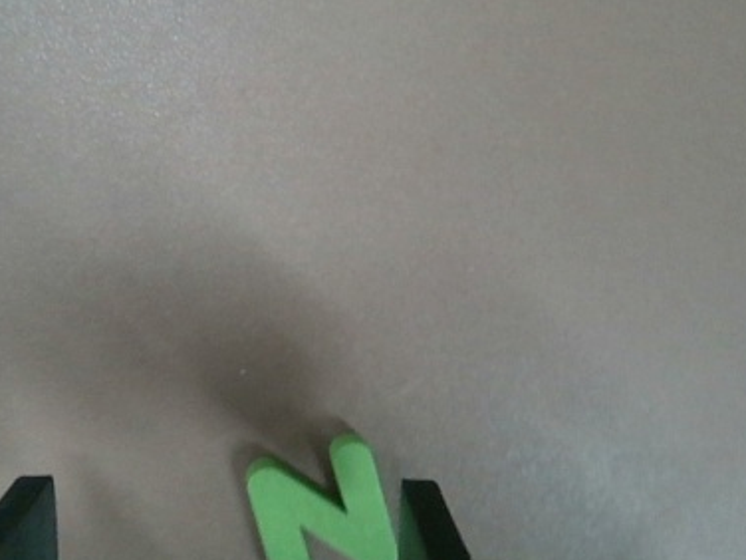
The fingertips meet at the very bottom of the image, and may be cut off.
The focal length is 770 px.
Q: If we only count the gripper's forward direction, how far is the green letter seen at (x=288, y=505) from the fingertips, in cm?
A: around 1.4 cm
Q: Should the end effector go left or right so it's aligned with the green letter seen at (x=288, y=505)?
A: right
